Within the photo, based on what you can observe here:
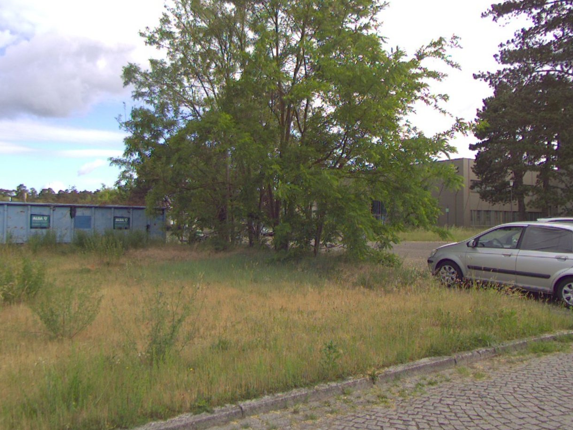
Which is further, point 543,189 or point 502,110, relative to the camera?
point 543,189

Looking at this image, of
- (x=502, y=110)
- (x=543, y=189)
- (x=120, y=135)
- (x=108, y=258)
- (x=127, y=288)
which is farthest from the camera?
(x=543, y=189)

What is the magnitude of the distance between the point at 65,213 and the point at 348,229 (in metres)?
11.4

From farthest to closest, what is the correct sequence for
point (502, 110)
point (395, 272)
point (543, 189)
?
point (543, 189)
point (502, 110)
point (395, 272)

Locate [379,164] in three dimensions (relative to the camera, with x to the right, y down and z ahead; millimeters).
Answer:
(2750, -1465, 14117)

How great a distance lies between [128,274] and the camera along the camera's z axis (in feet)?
33.2

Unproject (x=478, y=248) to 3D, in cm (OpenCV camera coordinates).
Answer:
(397, 67, 999)

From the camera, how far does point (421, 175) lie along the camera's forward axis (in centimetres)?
1152

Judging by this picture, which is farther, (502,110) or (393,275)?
(502,110)

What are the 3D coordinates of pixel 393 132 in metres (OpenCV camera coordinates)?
(2.95, -2.20, 13.21)

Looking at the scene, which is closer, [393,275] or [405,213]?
[393,275]

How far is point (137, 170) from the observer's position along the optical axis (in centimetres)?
1547

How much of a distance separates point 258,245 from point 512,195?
44441mm

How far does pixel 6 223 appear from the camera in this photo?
50.1ft

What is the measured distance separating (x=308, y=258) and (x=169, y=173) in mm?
6613

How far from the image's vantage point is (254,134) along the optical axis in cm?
1192

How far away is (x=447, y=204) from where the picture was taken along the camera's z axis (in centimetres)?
6753

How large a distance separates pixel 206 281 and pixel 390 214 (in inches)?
187

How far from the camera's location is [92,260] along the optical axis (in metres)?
12.3

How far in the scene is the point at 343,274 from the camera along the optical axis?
35.0 feet

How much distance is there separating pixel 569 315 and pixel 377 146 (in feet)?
16.1

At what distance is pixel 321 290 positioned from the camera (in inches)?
361

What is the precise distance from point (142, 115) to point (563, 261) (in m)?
11.4
